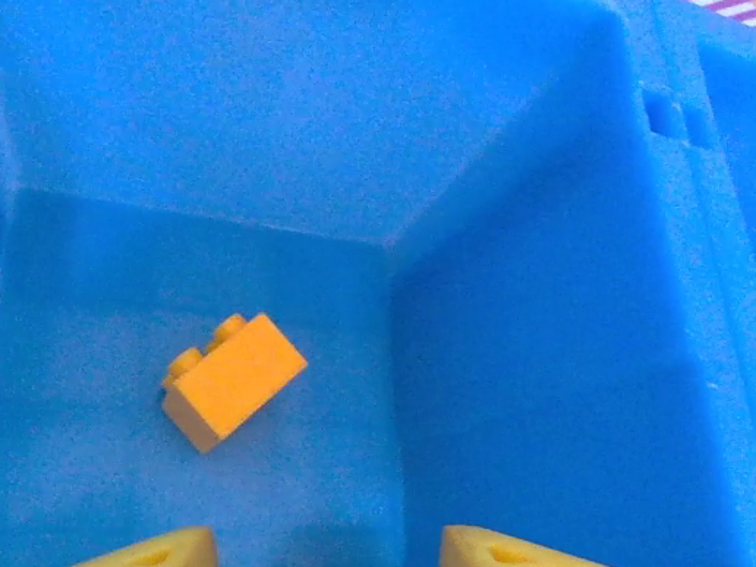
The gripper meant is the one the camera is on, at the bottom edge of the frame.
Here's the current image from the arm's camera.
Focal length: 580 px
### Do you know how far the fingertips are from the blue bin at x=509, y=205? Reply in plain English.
Close to 105 mm.

